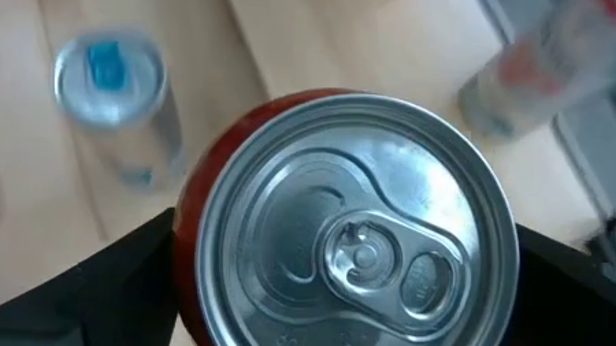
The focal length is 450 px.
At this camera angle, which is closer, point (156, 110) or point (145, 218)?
point (156, 110)

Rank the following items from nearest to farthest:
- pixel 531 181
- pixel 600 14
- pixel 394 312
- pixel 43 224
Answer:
1. pixel 394 312
2. pixel 600 14
3. pixel 43 224
4. pixel 531 181

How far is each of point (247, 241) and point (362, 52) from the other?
0.279 meters

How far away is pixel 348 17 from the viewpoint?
0.334m

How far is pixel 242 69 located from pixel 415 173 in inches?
11.75

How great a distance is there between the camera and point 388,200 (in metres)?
0.077

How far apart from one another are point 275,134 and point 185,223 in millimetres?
23

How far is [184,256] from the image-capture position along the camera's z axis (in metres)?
0.077

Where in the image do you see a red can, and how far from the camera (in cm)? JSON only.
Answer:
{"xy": [347, 252], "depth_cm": 7.5}

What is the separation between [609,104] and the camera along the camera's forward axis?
146.5cm

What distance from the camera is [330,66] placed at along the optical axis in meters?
0.321

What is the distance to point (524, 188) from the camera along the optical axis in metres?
0.322

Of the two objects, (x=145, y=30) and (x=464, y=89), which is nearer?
(x=464, y=89)

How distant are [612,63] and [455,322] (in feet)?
0.667

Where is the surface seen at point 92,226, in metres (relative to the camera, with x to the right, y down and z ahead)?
(-0.150, 0.037, 0.305)

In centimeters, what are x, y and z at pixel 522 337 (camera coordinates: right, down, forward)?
(4.0, 3.0, 8.4)

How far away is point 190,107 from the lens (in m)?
0.340

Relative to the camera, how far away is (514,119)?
0.289 m
